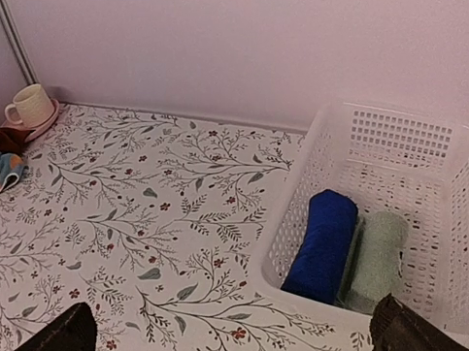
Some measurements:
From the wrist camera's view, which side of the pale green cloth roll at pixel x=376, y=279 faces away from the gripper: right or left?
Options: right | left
right
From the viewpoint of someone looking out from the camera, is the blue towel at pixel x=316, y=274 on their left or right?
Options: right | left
right
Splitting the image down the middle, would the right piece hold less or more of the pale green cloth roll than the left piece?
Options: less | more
more
